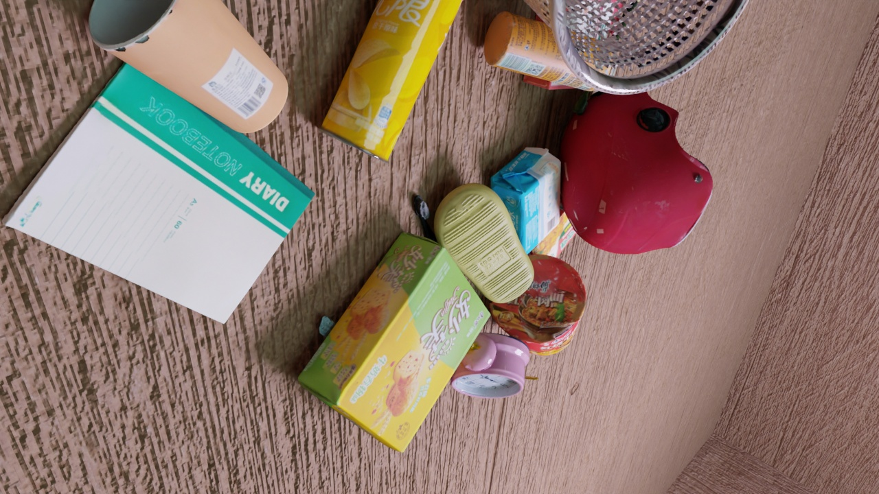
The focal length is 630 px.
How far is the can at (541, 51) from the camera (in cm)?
70.5
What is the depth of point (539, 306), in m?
0.888
